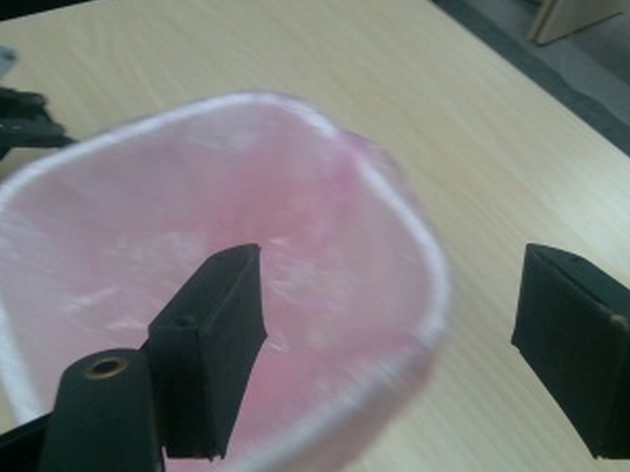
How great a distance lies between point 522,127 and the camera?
417 mm

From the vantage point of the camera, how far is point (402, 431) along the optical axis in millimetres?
266

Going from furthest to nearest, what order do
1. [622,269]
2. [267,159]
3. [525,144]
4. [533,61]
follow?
[533,61], [525,144], [622,269], [267,159]

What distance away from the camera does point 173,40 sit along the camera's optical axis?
44.7 centimetres

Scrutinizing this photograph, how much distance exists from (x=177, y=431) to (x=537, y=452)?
26.7 cm

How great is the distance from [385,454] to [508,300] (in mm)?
140

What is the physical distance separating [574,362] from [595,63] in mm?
1888

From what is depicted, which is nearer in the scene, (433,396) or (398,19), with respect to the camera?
(433,396)

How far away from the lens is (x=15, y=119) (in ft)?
0.983

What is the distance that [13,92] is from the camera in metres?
0.303

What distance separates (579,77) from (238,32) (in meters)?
1.485

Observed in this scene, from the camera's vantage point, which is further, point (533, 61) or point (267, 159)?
point (533, 61)

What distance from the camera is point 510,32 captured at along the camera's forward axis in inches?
63.82

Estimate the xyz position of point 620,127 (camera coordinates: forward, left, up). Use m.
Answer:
(1.390, -0.991, 0.351)

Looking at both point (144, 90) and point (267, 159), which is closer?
point (267, 159)

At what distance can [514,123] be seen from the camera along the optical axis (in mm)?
419

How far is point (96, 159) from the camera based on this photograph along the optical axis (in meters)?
0.172

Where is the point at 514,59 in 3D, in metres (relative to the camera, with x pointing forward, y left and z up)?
(1.538, -0.701, 0.620)

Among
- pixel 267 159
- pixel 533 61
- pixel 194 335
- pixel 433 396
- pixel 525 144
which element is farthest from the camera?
pixel 533 61

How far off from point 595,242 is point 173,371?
1.235 feet

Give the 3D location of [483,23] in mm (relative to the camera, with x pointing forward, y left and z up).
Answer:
(1639, -627, 788)

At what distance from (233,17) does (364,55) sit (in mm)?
141

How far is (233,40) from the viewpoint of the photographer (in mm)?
454
